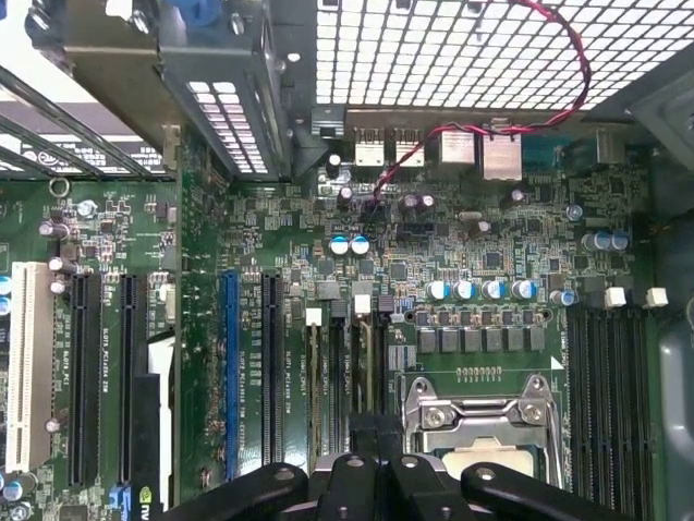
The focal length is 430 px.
Input: How far back from the lens is the CPU socket near column 477, row 425? Reply in plain English.
Output: It's roughly 194 millimeters from the lens.
Input: Estimate how far from the lens the surface at column 387, row 144 is. Reply in plain English.
Output: The surface at column 387, row 144 sits about 192 millimeters away.
Input: What's the as-the-crow-flies distance from the surface at column 248, row 183 to the CPU socket near column 477, row 425? Reply in plain English.
Output: Estimated: 152 millimeters.
